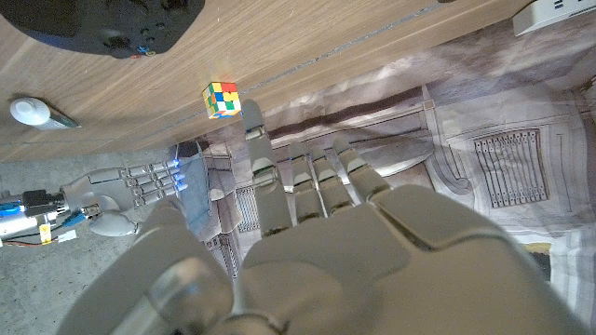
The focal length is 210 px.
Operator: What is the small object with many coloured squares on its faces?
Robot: It is a puzzle cube, like a Rubik's cube.
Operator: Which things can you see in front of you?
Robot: I can see a wooden surface, a dark game controller, a multicoloured puzzle cube, a small white rounded object, patterned fabric and robotic hands.
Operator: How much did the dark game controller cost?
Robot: I can't tell what the controller cost from the photo.
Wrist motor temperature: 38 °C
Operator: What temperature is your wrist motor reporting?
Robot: My wrist motor is reporting 38 °C.
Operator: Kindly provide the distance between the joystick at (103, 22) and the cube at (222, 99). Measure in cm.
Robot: 29
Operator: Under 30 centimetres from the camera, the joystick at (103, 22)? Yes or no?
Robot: yes
